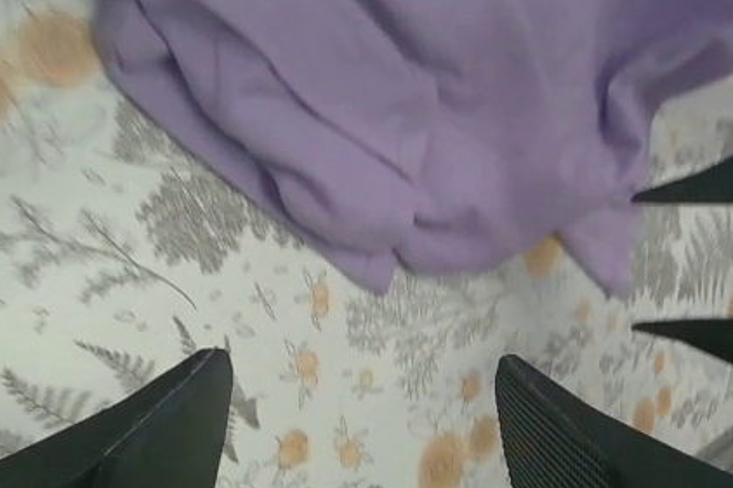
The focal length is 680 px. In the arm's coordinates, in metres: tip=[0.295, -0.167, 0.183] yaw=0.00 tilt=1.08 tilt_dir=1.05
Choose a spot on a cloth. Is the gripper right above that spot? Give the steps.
Cloth: pixel (421, 54)
Spot straight below the gripper: (74, 323)
Offset right in the picture ≈ 0.179 m
Offset up in the picture ≈ 0.142 m
Picture right, in the arm's axes = (cos(yaw), sin(yaw)) = (cos(0.00), sin(0.00)) = (1.000, 0.000)
Picture up, in the arm's axes = (-sin(yaw), cos(yaw)) = (0.000, 1.000)
Move = offset right × picture right + offset up × picture up = 0.179 × (1.000, 0.000) + 0.142 × (0.000, 1.000) = (0.179, 0.142) m
New position = tip + move = (0.295, -0.167) + (0.179, 0.142) = (0.474, -0.025) m
Length of the move = √(0.179² + 0.142²) = 0.228 m
Lined up (within 0.02 m)? 0.228 ≥ 0.02, so no
